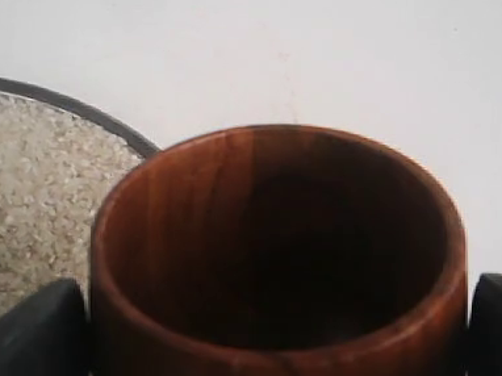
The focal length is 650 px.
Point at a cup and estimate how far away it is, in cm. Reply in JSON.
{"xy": [279, 289], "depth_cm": 15.5}
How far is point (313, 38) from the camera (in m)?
0.396
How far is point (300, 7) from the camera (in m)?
0.406
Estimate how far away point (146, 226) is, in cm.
13.0
